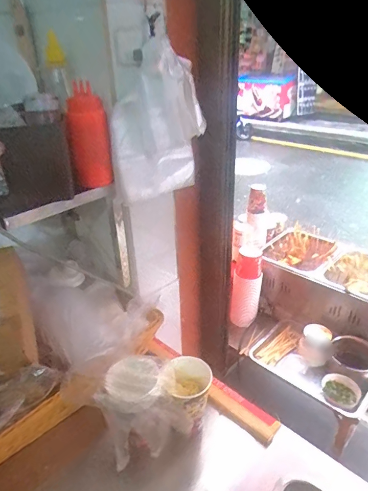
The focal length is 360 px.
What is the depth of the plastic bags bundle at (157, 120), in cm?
71.7
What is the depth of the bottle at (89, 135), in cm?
67.7
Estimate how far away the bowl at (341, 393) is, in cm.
114.4
